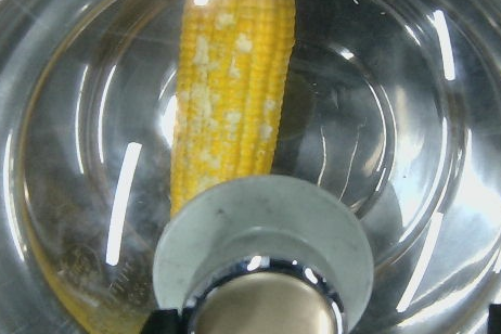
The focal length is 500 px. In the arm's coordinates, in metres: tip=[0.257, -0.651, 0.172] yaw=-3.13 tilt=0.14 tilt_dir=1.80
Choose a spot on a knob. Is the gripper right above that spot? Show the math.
Knob: at (264, 329)
Going straight down, the gripper lands at: (331, 316)
Offset right in the image ≈ -0.020 m
Offset up in the image ≈ 0.010 m (measured parallel to the ground, though from here the point appears below the landing spot)
Image right, in the arm's axes = (cos(yaw), sin(yaw)) = (cos(-3.13), sin(-3.13)) = (-1.000, -0.012)
Image up, in the arm's axes = (-sin(yaw), cos(yaw)) = (0.012, -1.000)
Move = offset right × image right + offset up × image up = -0.020 × (-1.000, -0.012) + 0.010 × (0.012, -1.000) = (0.020, -0.010) m
Goal = tip + move = (0.257, -0.651) + (0.020, -0.010) = (0.277, -0.661) m
Length of the move = √(0.020² + (-0.010)²) = 0.022 m
Lined up (within 0.02 m)? 0.022 ≥ 0.02, so no
